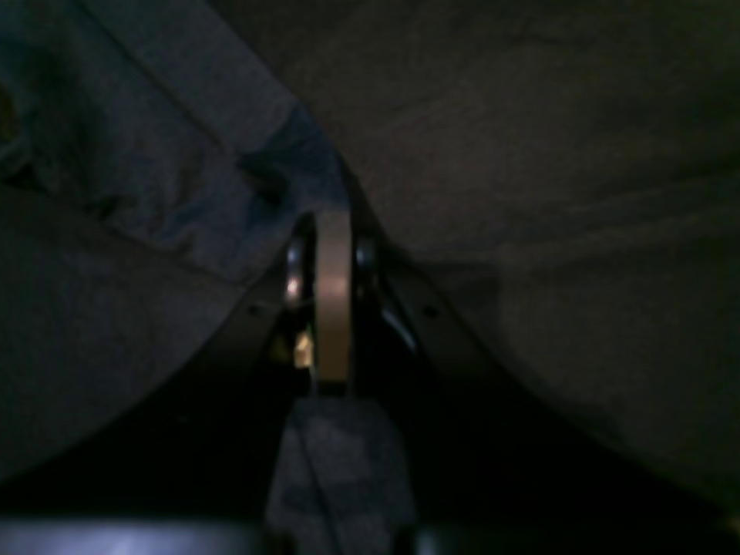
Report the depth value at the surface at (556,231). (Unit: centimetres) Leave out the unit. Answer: 19.7
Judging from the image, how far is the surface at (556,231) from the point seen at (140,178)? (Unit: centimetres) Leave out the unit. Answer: 18.5
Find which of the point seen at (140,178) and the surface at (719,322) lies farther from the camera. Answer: surface at (719,322)
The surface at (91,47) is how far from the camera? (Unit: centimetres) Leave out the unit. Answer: 17.0
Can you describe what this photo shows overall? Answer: The view looks onto cloth, with a bluish piece at the upper left and dark grey-brown fabric with soft creases across much of the rest. Dark gripper parts reach in from the bottom and meet near the centre, where there is a lighter upright strip.
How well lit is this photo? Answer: Very dim and underexposed.
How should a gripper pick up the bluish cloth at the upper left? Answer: Pinch a raised fold or loose edge gently and lift slowly so it doesn't snag or slip.
